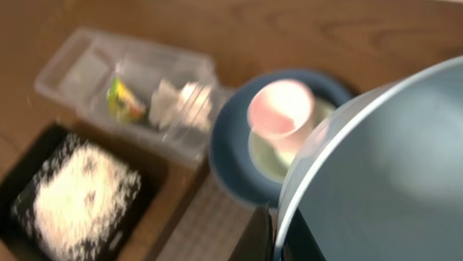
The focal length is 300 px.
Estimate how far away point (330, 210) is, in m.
0.116
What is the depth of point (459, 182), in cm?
11.9
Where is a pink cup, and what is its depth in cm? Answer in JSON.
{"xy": [282, 104], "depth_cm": 36.2}
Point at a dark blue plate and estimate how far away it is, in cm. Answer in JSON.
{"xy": [255, 189], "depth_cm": 40.4}
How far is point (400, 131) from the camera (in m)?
0.114
